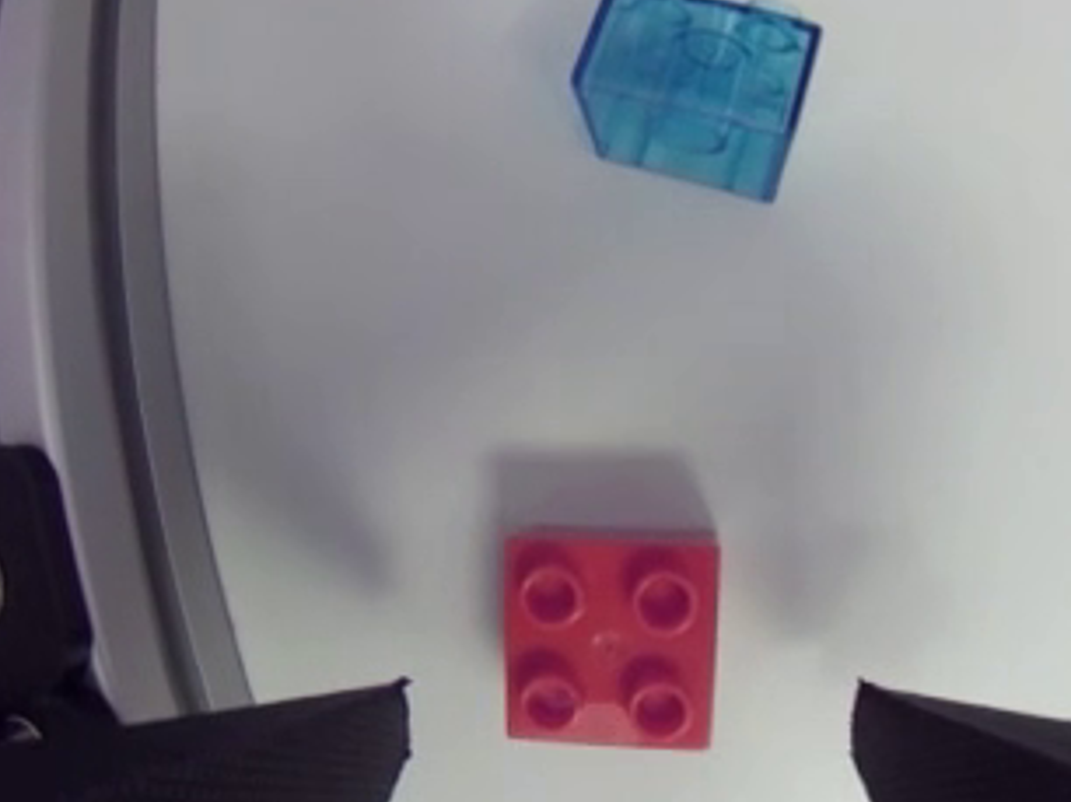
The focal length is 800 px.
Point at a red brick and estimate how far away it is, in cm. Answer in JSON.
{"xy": [614, 625], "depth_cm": 11.5}
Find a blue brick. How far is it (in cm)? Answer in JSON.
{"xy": [698, 85], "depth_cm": 9.8}
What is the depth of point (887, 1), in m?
0.12
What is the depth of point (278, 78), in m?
0.13
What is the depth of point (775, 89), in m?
0.10
